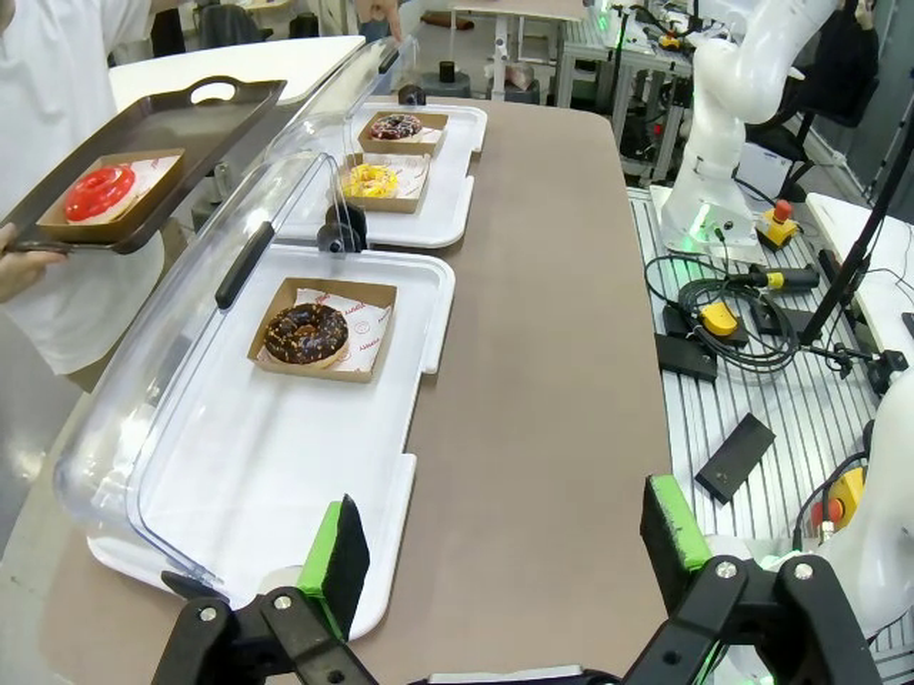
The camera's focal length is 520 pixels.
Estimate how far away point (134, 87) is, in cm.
130.6
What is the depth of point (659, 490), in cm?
11.9
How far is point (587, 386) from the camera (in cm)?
55.1
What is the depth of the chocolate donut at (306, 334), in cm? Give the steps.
Actual span ~ 9.1 cm
Opposite edges: (266, 332), (347, 335)
Span in the image = sqrt((347 - 266)**2 + (335 - 332)**2) = 81 px
Depth = focal length * actual span / span in the image = 520 * 9.1 / 81 = 58.4 cm
